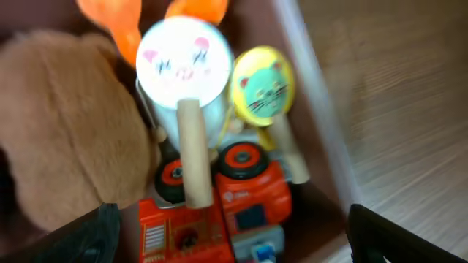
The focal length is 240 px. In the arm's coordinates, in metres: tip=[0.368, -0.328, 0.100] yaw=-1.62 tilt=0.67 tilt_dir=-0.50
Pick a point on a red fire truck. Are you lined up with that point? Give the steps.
Red fire truck: at (220, 212)
Spot straight below the gripper: (211, 203)
Offset right in the picture ≈ 0.005 m
Offset up in the picture ≈ -0.006 m
Picture right, in the arm's axes = (cos(yaw), sin(yaw)) = (cos(-1.62), sin(-1.62)) = (-0.049, -0.999)
Picture up, in the arm's axes = (-sin(yaw), cos(yaw)) = (0.999, -0.049)
Move = offset right × picture right + offset up × picture up = 0.005 × (-0.049, -0.999) + (-0.006) × (0.999, -0.049) = (-0.006, -0.005) m
Target = tip + move = (0.368, -0.328) + (-0.006, -0.005) = (0.362, -0.333) m
Distance to move = √((-0.006)² + (-0.005)²) = 0.008 m
Lined up (within 0.02 m)? 0.008 < 0.02, so yes
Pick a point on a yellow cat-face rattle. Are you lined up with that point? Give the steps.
Yellow cat-face rattle: at (263, 81)
Spot straight below the gripper: (211, 203)
Offset right in the picture ≈ 0.032 m
Offset up in the picture ≈ 0.072 m
Picture right, in the arm's axes = (cos(yaw), sin(yaw)) = (cos(-1.62), sin(-1.62)) = (-0.049, -0.999)
Picture up, in the arm's axes = (-sin(yaw), cos(yaw)) = (0.999, -0.049)
Move = offset right × picture right + offset up × picture up = 0.032 × (-0.049, -0.999) + 0.072 × (0.999, -0.049) = (0.070, -0.035) m
Target = tip + move = (0.368, -0.328) + (0.070, -0.035) = (0.438, -0.363) m
Distance to move = √(0.070² + (-0.035)²) = 0.078 m
Lined up (within 0.02 m)? 0.078 ≥ 0.02, so no
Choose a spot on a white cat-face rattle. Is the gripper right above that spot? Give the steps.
White cat-face rattle: at (183, 58)
Spot straight below the gripper: (211, 203)
Offset right in the picture ≈ -0.019 m
Offset up in the picture ≈ 0.075 m
Picture right, in the arm's axes = (cos(yaw), sin(yaw)) = (cos(-1.62), sin(-1.62)) = (-0.049, -0.999)
Picture up, in the arm's axes = (-sin(yaw), cos(yaw)) = (0.999, -0.049)
Move = offset right × picture right + offset up × picture up = -0.019 × (-0.049, -0.999) + 0.075 × (0.999, -0.049) = (0.076, 0.015) m
Target = tip + move = (0.368, -0.328) + (0.076, 0.015) = (0.444, -0.313) m
Distance to move = √(0.076² + 0.015²) = 0.077 m
Lined up (within 0.02 m)? 0.077 ≥ 0.02, so no
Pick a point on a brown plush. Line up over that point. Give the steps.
Brown plush: at (66, 124)
Spot straight below the gripper: (211, 203)
Offset right in the picture ≈ -0.068 m
Offset up in the picture ≈ 0.038 m
Picture right, in the arm's axes = (cos(yaw), sin(yaw)) = (cos(-1.62), sin(-1.62)) = (-0.049, -0.999)
Picture up, in the arm's axes = (-sin(yaw), cos(yaw)) = (0.999, -0.049)
Move = offset right × picture right + offset up × picture up = -0.068 × (-0.049, -0.999) + 0.038 × (0.999, -0.049) = (0.041, 0.066) m
Target = tip + move = (0.368, -0.328) + (0.041, 0.066) = (0.409, -0.262) m
Distance to move = √(0.041² + 0.066²) = 0.078 m
Lined up before moving (within 0.02 m)? 0.078 ≥ 0.02, so no
